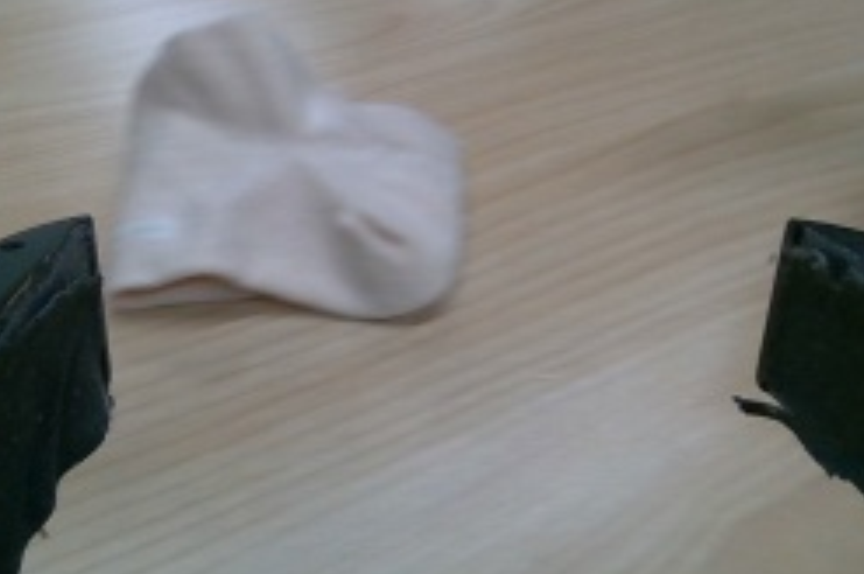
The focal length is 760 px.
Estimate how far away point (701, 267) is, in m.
0.215
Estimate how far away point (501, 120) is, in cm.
25.8
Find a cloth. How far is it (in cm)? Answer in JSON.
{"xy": [292, 204], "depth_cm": 20.0}
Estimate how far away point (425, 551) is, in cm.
15.3
